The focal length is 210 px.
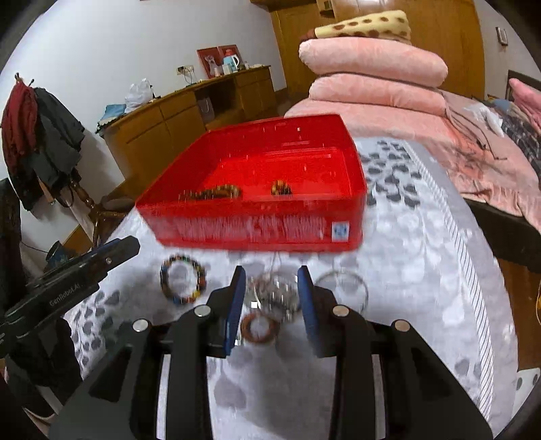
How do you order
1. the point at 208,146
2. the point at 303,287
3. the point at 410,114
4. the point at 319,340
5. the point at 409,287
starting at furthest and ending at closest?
the point at 410,114, the point at 208,146, the point at 409,287, the point at 303,287, the point at 319,340

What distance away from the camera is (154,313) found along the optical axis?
17.6cm

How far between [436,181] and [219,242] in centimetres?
30.9

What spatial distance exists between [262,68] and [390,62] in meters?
2.20

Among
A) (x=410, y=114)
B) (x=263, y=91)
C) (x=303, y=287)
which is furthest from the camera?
(x=263, y=91)

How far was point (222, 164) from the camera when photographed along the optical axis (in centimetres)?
39.1

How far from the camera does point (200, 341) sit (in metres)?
0.06

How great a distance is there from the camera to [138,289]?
0.20 meters

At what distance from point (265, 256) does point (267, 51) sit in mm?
3911

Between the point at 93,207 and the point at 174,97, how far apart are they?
1087 mm

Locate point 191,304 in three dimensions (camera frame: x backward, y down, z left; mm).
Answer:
(-178, 79, 76)

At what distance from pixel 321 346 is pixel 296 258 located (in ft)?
0.44

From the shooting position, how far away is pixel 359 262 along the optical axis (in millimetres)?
178

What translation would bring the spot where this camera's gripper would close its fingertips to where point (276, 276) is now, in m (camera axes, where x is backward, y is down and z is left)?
(-0.059, 0.013, -0.004)

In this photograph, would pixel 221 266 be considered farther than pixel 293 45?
No

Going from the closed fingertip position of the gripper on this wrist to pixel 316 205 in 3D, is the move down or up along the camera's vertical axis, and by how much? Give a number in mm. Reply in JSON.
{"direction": "up", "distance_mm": 49}

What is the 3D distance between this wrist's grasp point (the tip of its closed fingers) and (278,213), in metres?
0.06

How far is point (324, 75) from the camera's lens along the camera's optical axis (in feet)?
2.48

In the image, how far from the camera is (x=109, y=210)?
125.2cm

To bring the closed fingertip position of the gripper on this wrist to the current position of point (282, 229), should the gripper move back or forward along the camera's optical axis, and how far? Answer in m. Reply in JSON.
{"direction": "forward", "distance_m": 0.051}

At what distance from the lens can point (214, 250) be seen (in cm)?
22.5

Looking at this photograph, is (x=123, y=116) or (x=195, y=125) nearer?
(x=123, y=116)

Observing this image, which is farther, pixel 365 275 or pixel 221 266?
pixel 221 266

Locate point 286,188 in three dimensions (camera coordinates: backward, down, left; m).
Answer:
(-0.262, -0.043, -0.019)

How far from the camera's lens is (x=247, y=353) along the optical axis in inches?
5.43

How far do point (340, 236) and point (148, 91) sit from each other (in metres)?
1.86

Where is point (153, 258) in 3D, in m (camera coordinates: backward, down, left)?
(-0.235, 0.047, 0.152)
